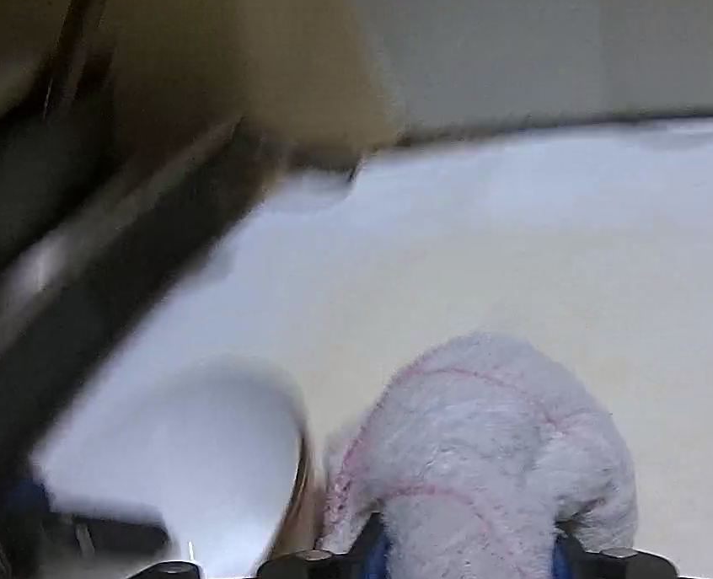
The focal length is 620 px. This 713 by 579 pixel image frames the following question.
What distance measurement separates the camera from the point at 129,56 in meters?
0.58

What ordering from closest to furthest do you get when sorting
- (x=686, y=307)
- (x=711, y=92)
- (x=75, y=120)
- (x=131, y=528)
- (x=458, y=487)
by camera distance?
(x=458, y=487)
(x=131, y=528)
(x=686, y=307)
(x=711, y=92)
(x=75, y=120)

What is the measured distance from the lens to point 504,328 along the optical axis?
286 mm

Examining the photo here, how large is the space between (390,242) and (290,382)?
124 millimetres

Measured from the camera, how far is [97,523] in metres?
0.20

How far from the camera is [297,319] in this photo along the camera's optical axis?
1.208ft

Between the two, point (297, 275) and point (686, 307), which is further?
point (297, 275)

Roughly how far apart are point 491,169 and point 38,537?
361 millimetres

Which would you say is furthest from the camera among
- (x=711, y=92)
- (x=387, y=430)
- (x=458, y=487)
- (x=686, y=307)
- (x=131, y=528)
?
(x=711, y=92)

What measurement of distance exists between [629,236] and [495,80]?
0.647ft

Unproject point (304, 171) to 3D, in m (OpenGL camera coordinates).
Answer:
(-0.049, 0.109, -0.573)

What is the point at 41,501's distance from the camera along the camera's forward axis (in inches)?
7.41

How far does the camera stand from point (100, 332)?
0.45 meters

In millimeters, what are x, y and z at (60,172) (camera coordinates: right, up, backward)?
(-212, 87, -409)

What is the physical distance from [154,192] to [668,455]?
386 millimetres

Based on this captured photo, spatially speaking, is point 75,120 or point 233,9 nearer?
point 75,120

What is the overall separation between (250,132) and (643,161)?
1.099 ft

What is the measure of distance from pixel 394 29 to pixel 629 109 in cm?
18.6

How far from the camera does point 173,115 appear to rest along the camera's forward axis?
0.61 meters

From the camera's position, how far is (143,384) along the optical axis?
38.6cm

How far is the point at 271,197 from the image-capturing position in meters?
0.56

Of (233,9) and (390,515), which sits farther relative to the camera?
(233,9)

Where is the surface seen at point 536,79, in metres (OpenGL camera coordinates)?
(0.126, 0.157, -0.432)
